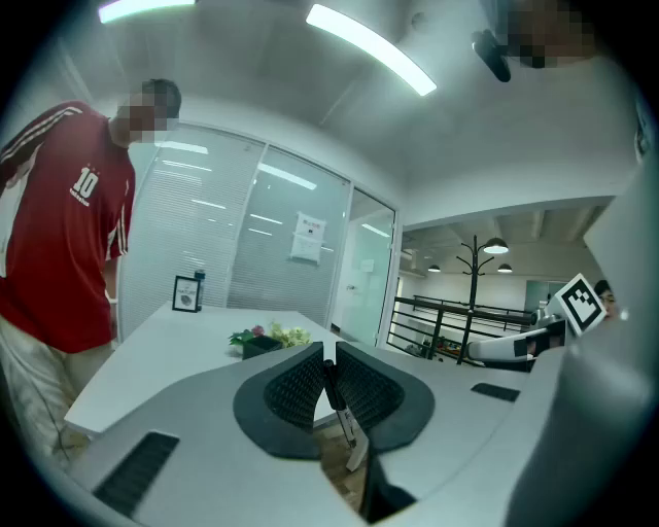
If I'm looking through this camera, how far away is the spot at pixel [338, 320]?
208 cm
please estimate depth for the black marker at pixel [335, 393]
10 cm
How far is the spot at pixel [403, 340] from me, looking through this camera?
231 cm
